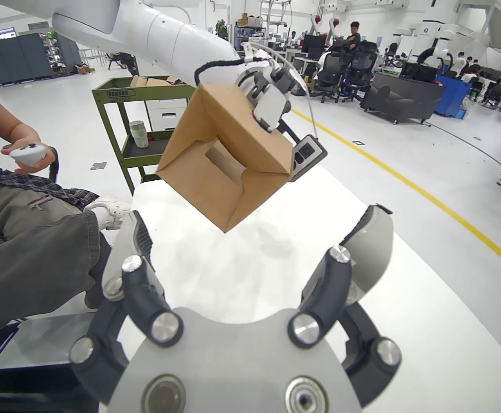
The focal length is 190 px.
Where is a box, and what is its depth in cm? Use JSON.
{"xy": [220, 159], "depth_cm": 16.9}
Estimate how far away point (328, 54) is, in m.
3.325
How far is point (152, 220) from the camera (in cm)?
44.3
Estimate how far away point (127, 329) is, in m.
0.281
